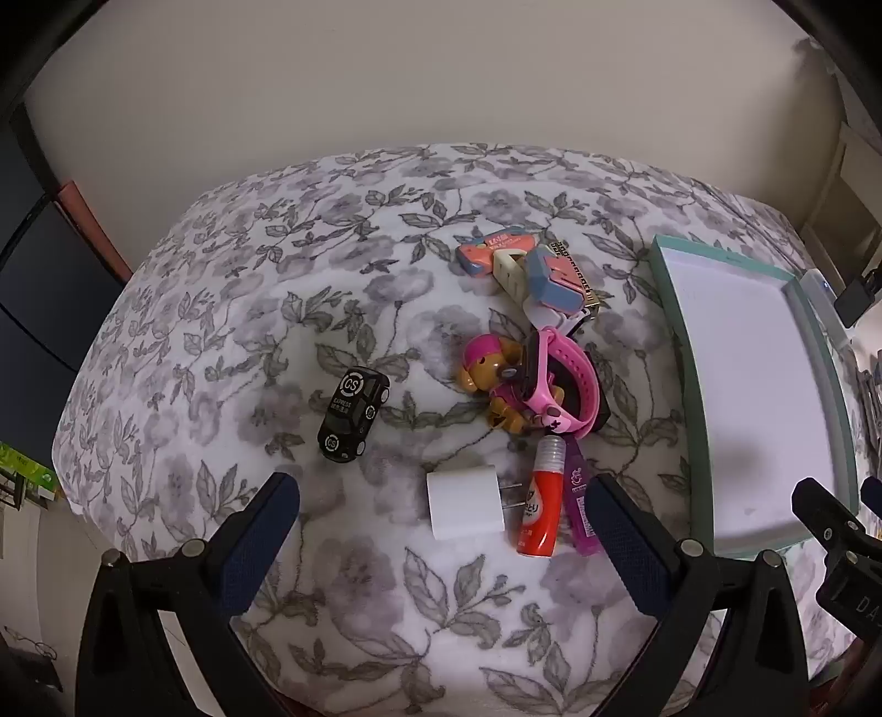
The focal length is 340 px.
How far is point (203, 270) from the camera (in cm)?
39.4
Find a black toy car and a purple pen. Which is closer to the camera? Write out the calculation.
Black toy car: pixel (359, 394), depth ≈ 22.9 cm
Purple pen: pixel (577, 474), depth ≈ 19.8 cm
Depths: 19.8 < 22.9
Closer to the camera: purple pen
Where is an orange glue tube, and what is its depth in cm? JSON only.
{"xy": [540, 519], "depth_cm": 17.7}
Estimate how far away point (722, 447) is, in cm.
19.1
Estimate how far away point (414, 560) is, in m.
0.195
